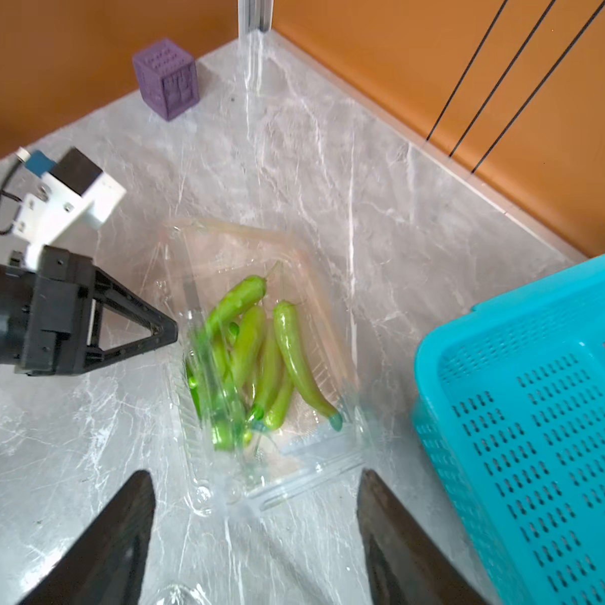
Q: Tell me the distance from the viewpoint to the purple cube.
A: Close to 41.1 centimetres.
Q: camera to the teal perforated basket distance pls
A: Around 29.8 centimetres.
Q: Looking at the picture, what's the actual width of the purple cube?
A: Around 7.9 centimetres, I'd say.
